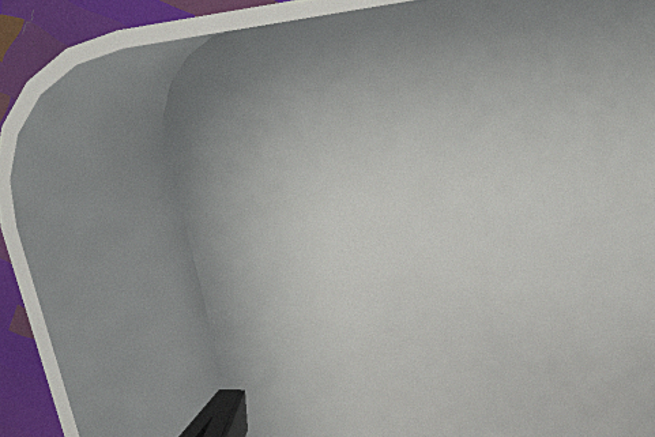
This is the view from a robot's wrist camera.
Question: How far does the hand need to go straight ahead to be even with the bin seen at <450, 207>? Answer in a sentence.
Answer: Along the gripper's pointing direction, the bin seen at <450, 207> lies ahead of the fingertips by 74 millimetres.

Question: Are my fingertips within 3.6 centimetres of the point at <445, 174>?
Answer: No

